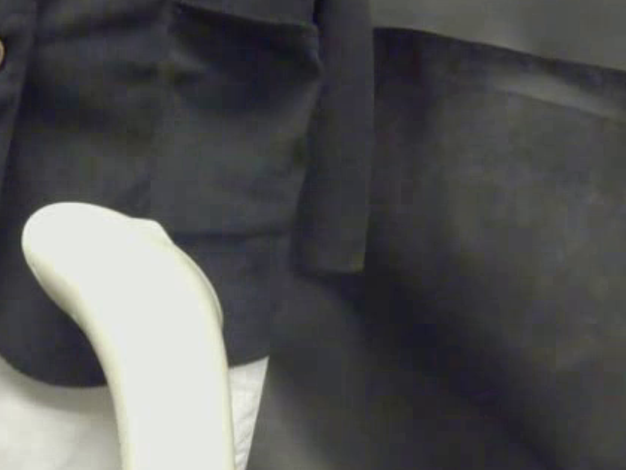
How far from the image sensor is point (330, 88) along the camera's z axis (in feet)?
0.940

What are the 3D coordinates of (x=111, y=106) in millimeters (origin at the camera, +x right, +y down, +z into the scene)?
(-90, -73, 206)

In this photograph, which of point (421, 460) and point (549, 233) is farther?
point (421, 460)

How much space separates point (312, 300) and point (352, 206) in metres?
0.337

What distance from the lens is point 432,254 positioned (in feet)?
1.660

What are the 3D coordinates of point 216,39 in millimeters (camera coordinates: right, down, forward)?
(-42, -119, 230)

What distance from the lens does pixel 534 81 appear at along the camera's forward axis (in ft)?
1.327

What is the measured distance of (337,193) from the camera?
0.309 metres

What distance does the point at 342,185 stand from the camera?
1.011 feet

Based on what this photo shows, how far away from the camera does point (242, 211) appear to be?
245mm

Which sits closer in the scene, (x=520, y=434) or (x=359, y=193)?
(x=359, y=193)

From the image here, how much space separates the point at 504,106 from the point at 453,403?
0.365 metres

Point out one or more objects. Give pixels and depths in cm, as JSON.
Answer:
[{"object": "dark jacket", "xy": [57, 75], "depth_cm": 19.1}, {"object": "white garment steamer", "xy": [152, 373], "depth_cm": 12.4}]

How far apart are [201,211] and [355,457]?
521 millimetres

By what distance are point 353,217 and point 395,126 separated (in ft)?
0.792

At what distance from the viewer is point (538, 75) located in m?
0.400

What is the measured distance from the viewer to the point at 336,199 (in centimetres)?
31.0

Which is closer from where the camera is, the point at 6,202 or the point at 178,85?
the point at 6,202
